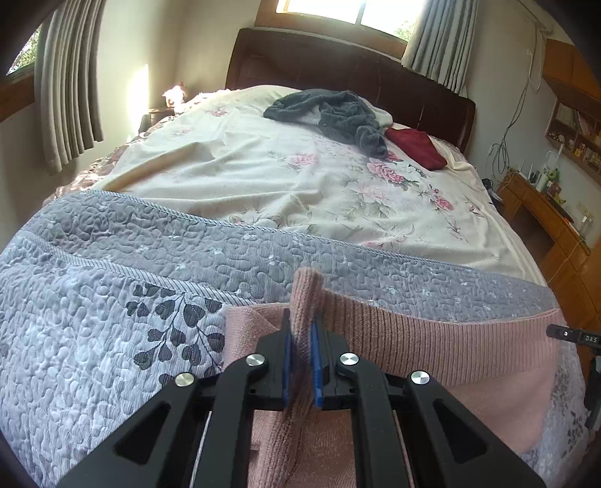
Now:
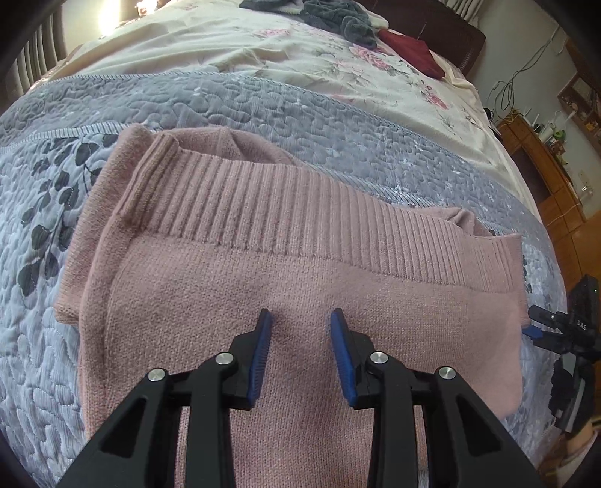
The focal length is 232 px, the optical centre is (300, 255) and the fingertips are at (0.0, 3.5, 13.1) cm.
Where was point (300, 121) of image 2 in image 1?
[349, 279]
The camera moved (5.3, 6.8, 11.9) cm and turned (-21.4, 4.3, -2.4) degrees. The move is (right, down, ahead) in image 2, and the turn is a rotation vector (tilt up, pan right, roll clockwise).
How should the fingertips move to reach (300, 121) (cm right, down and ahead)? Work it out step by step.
Same point in image 1: (349, 279)
Lens distortion: too large to triangulate
Depth ≈ 25.1 cm
Right of the camera ≈ 0.0 cm
Down from the camera ≈ -16.6 cm
From the fingertips = (right, down, depth) − fingertips = (0.0, -16.6, 25.1) − (0.0, 3.5, 13.1) = (0.0, -20.1, 12.0) cm
Between the fingers? no
